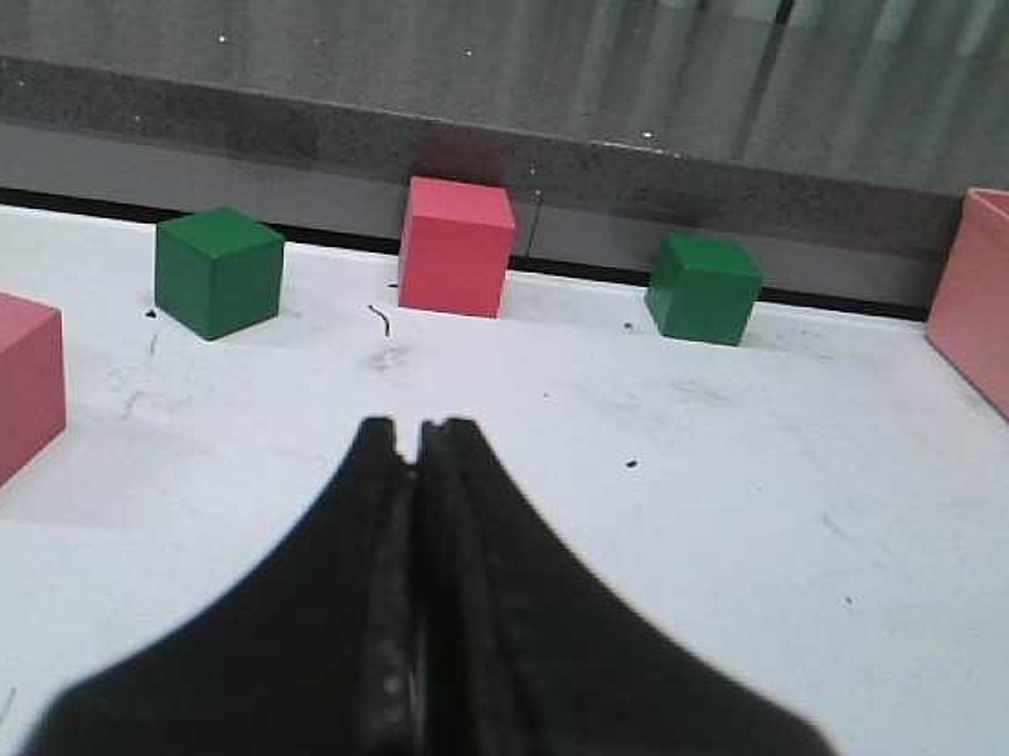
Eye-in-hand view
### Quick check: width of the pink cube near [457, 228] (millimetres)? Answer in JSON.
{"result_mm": 60}

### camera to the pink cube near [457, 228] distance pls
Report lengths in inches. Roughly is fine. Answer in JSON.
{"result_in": 20}

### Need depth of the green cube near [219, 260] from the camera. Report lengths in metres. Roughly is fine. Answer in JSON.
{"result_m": 0.44}

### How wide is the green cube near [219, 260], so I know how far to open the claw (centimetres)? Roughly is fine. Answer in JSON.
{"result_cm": 6}

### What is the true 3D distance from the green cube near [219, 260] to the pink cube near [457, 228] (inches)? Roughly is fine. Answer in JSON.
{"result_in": 5}

